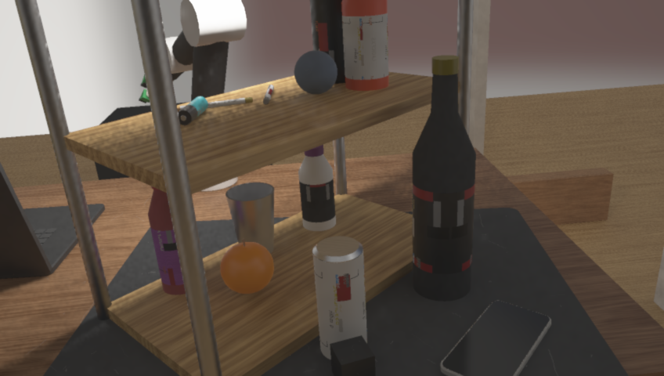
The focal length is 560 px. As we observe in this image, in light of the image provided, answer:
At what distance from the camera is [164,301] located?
0.73 metres

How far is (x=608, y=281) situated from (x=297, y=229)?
0.45 meters

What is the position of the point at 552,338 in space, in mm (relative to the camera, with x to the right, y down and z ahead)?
(250, 170, 637)

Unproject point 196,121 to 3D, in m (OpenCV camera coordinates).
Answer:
(-0.158, -0.077, 0.655)

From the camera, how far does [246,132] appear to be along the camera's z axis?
0.60 m

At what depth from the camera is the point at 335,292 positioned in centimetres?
58.0

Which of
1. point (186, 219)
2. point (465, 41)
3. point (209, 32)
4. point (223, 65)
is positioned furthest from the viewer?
point (223, 65)

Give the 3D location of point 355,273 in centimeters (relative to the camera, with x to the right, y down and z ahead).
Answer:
(2.5, 8.8, 57.8)

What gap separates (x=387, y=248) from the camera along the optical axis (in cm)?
82.0

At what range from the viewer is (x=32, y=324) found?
0.73 m

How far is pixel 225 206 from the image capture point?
3.420 feet

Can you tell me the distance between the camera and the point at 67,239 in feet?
3.04

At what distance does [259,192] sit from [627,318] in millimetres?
510

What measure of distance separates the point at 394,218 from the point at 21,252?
0.56 metres

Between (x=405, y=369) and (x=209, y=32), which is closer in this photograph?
(x=405, y=369)

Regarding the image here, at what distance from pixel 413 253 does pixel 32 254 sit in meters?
0.55

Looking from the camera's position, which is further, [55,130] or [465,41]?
[465,41]

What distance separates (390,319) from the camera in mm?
687

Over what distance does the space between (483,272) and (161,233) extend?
432 millimetres

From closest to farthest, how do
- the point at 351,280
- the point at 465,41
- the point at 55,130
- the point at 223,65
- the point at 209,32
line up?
the point at 351,280 < the point at 55,130 < the point at 465,41 < the point at 209,32 < the point at 223,65

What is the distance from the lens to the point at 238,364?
604 millimetres

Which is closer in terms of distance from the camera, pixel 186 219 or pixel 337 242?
pixel 186 219

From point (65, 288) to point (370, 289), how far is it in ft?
1.44
